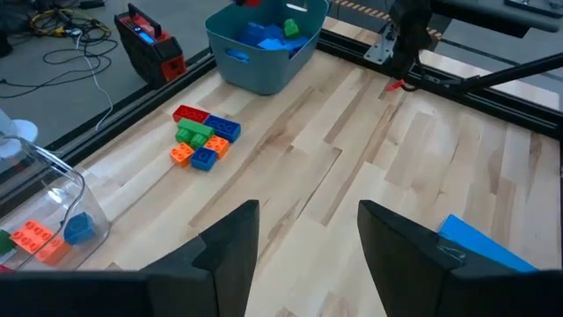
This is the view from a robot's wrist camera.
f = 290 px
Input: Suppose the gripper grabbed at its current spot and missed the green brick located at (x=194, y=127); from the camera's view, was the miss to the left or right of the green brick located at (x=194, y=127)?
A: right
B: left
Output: A
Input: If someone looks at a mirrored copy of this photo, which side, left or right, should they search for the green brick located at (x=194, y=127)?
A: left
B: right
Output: B
